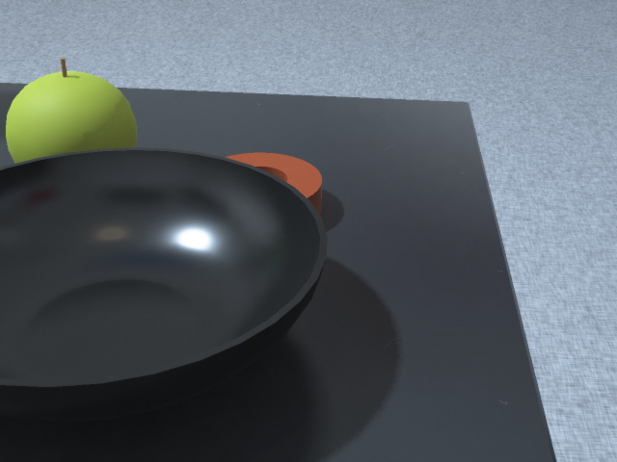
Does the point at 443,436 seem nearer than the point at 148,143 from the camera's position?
Yes

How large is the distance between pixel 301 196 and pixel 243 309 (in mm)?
56

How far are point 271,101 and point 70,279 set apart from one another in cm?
26.4

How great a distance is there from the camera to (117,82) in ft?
10.164

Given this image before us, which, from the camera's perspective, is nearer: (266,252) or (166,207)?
(266,252)

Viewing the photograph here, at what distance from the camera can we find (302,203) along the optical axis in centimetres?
36.4

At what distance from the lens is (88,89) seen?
442 mm

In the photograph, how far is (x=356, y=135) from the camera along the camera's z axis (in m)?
0.551

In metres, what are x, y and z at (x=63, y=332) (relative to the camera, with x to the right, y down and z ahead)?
(-0.104, 0.043, 0.349)

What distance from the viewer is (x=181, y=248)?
399 millimetres

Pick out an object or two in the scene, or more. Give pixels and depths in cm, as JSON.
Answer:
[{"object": "bowl", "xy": [144, 277], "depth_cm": 38.7}]

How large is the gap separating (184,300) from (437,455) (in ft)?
0.449

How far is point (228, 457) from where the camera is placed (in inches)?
11.53

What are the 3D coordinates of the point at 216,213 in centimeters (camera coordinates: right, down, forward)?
(-4.5, -0.9, 40.2)

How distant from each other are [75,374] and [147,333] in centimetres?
3.6

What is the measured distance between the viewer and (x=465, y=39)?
3642 millimetres

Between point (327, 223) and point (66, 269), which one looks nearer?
point (66, 269)

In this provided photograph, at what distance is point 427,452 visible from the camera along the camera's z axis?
0.296 metres
